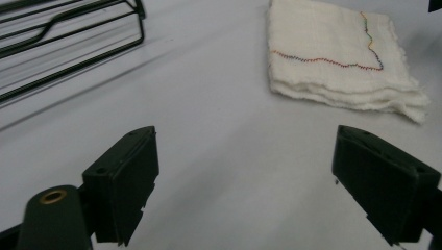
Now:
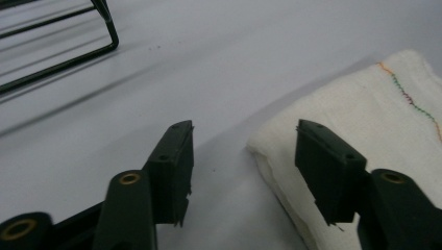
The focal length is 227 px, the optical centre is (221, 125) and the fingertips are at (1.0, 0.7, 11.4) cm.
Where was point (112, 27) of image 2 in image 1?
[141, 26]
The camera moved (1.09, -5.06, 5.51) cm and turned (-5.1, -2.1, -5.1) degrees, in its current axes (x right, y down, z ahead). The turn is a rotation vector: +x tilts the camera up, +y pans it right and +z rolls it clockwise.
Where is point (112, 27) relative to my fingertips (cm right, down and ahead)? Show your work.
In image 1: (141, 26)
Lens distortion: small
Corrected for the turn = (141, 26) rotated by (5.1, 2.1, 5.1) degrees = (157, -4)
Disparity in x = 157 − 112 = 45 px
Pixels from centre = 157 − 221 = -64 px
Depth = (focal length × move right − pixels from centre × move ahead) ÷ disparity = (227 × 1.09 − (-64) × 5.51) ÷ 45 = (247.43 − (-352.64)) ÷ 45 = 600.07 ÷ 45 = 13.3 cm
Right of the camera = (x − centre x) × depth ÷ focal length = (112 − 221) × 13.3 ÷ 227 = -6.4 cm
Down from the camera = (y − centre y) × depth ÷ focal length = (27 − 125) × 13.3 ÷ 227 = -5.7 cm
Offset = (right, down, depth) − fingertips = (-6.4, -5.7, 13.3) − (1.0, 0.7, 11.4) = (-7.4, -6.4, 1.9) cm
Between the fingers? no
